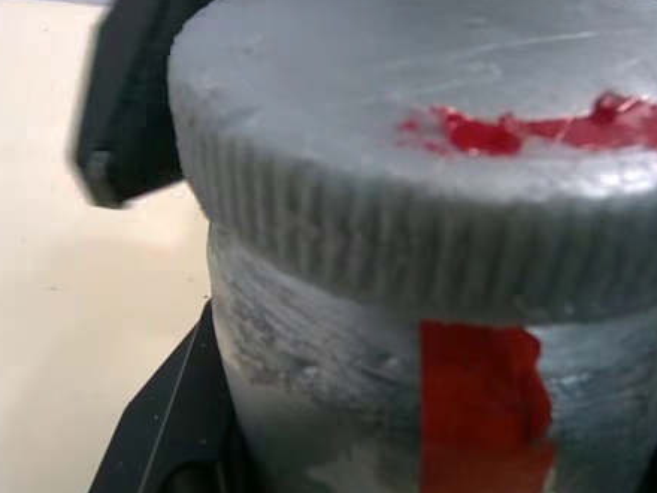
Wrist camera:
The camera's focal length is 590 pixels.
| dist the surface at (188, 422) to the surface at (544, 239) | 1.6 inches |
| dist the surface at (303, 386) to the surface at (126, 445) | 0.8 inches |
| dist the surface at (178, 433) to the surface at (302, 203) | 1.1 inches |
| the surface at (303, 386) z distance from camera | 2.2 inches |
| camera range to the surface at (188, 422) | 2.5 inches |
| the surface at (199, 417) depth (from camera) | 2.5 inches |
